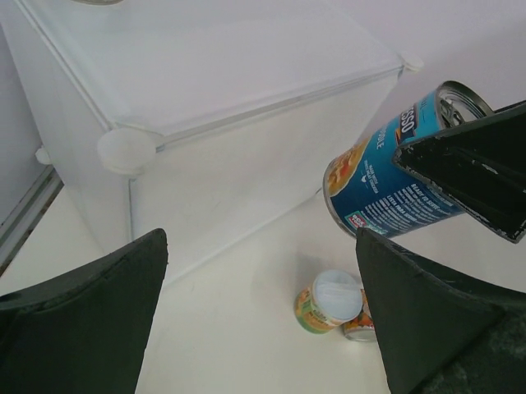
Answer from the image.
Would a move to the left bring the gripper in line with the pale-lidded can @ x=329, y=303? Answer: No
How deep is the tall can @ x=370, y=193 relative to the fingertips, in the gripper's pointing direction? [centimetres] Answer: Roughly 7 cm
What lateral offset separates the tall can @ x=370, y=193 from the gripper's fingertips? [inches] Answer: 3 in right
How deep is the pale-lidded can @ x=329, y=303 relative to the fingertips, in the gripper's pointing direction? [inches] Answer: Roughly 3 in
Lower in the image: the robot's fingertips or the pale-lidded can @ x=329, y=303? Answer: The pale-lidded can @ x=329, y=303
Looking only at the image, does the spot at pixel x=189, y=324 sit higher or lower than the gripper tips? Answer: Lower
